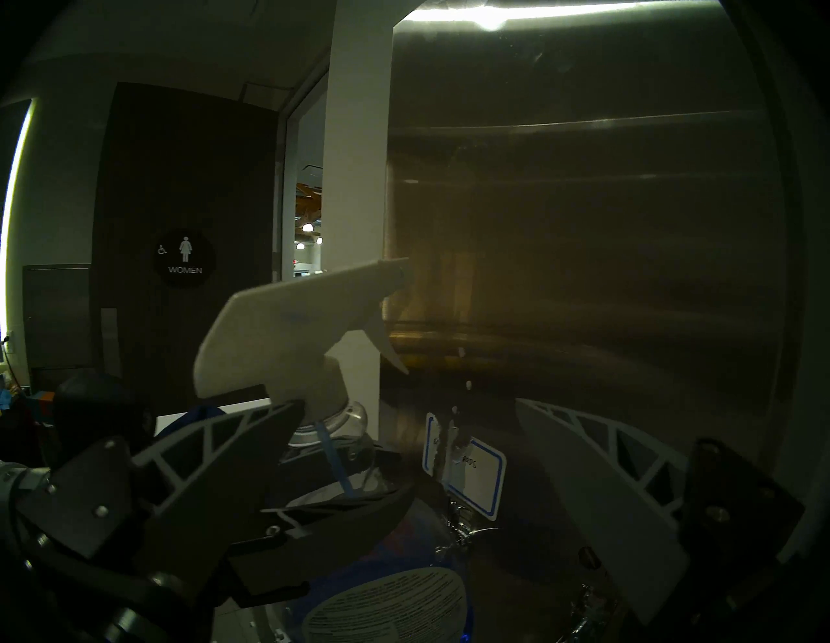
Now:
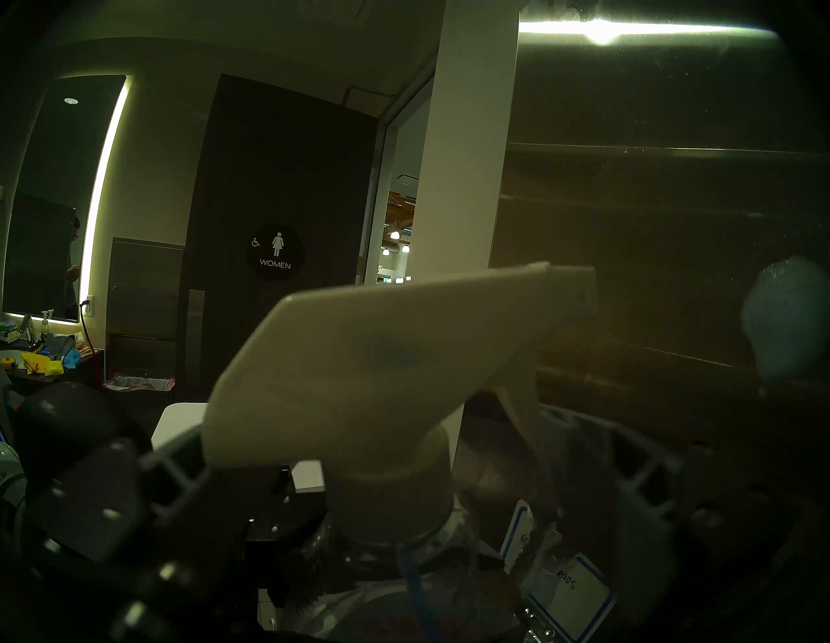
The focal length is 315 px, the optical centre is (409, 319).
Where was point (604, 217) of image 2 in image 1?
[453, 194]
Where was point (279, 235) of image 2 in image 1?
[186, 239]
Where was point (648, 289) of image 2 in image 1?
[482, 241]
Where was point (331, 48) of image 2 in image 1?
[226, 46]
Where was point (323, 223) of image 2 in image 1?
[231, 222]
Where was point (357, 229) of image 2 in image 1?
[268, 225]
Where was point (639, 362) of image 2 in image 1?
[482, 290]
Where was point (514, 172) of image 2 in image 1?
[393, 165]
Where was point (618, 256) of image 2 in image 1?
[463, 221]
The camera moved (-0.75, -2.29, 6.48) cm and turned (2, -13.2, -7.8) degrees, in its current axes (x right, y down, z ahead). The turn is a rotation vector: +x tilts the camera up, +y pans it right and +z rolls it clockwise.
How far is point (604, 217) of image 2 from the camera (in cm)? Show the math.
Same point in image 1: (453, 194)
Lens distortion: too large to triangulate
Depth ≈ 16.5 cm
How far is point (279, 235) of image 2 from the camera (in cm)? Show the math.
Same point in image 1: (186, 239)
Lens distortion: too large to triangulate
Depth ≈ 162.3 cm
